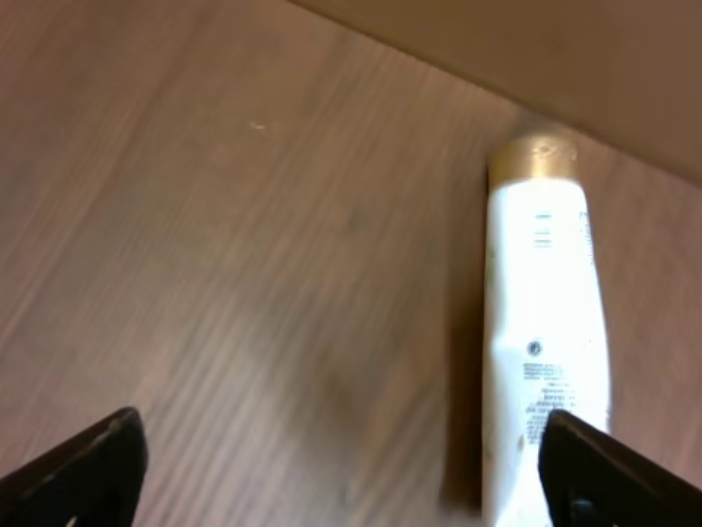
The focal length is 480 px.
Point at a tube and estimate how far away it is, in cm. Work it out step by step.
Pixel: (544, 356)
Endpoints: (486, 329), (604, 329)
Span in pixels = 604 - 486 = 118 px
Actual span ≈ 5.7 cm
Depth = focal length * actual span / span in pixels = 480 * 5.7 / 118 = 23.2 cm
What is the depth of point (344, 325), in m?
0.270
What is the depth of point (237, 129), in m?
0.292
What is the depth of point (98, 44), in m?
0.302
